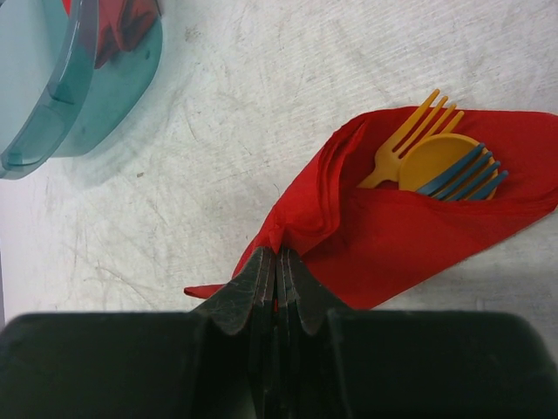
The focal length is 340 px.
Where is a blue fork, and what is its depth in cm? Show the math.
Pixel: (464, 181)
Opposite edges: (450, 166), (475, 199)
Apparent size = √((475 − 450)² + (199 − 166)²) = 41 px
Real size ≈ 1.9 cm
Depth = focal length × real size ÷ apparent size = 340 × 1.9 ÷ 41 = 15.8 cm
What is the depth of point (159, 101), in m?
0.302
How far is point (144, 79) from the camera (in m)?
0.304
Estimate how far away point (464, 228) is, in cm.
15.8
